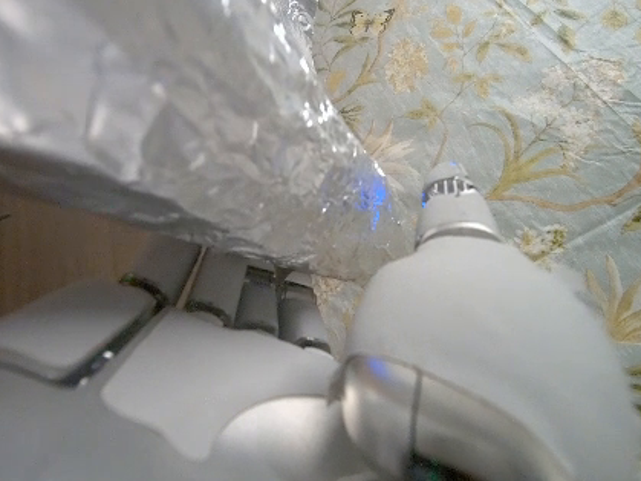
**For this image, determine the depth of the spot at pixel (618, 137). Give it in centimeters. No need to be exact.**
49 cm

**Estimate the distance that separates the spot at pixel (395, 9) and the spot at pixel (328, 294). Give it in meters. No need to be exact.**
0.48 m

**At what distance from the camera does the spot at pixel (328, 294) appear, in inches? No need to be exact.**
22 in

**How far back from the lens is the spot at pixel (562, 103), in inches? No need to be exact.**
20 in

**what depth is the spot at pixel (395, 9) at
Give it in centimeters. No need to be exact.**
63 cm

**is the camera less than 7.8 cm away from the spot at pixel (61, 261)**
no

